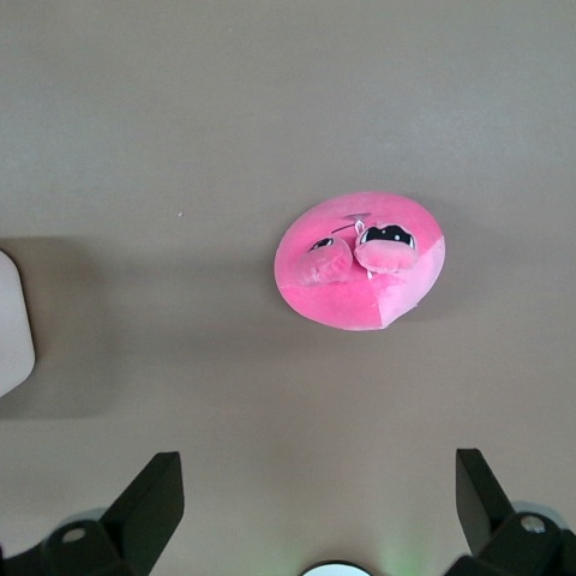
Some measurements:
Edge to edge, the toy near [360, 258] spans 18.1 cm.
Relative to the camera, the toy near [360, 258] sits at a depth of 41.7 cm.
